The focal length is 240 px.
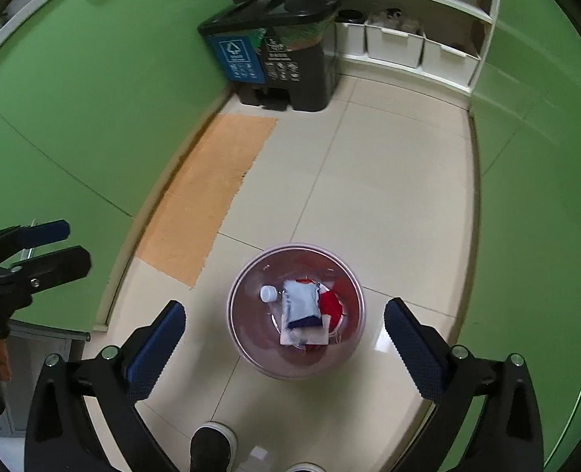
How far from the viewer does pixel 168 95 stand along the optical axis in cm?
56.8

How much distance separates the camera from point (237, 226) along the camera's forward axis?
2.072 ft

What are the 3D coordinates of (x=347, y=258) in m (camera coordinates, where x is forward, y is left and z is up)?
(0.554, -0.134, -0.052)

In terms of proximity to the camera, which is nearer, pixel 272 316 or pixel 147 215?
pixel 272 316

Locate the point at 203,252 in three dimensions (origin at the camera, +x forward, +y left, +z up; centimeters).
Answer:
(62.4, 23.6, -4.4)

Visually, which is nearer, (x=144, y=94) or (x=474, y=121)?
(x=144, y=94)

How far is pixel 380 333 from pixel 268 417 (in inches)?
13.02

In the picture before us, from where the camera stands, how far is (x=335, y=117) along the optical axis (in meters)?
0.714

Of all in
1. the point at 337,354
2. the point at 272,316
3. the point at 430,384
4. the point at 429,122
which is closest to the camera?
the point at 430,384

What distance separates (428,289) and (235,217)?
0.532 meters

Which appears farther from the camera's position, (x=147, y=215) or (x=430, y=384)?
(x=147, y=215)

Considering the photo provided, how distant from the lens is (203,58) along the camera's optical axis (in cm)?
60.7

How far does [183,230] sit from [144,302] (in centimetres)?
25.6

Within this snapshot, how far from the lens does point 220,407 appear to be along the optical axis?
469 mm

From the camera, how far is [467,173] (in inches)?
22.33

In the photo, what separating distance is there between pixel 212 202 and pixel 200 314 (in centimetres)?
31.9

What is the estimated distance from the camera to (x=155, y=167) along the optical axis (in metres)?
0.648

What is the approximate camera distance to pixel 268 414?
17.71 inches

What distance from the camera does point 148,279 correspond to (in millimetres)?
626

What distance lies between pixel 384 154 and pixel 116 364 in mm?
723

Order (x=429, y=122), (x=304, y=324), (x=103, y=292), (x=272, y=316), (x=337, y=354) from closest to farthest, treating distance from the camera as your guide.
(x=337, y=354)
(x=304, y=324)
(x=272, y=316)
(x=103, y=292)
(x=429, y=122)

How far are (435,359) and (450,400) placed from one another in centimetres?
2.1

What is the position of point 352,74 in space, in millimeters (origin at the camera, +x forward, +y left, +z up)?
(779, -252, 644)
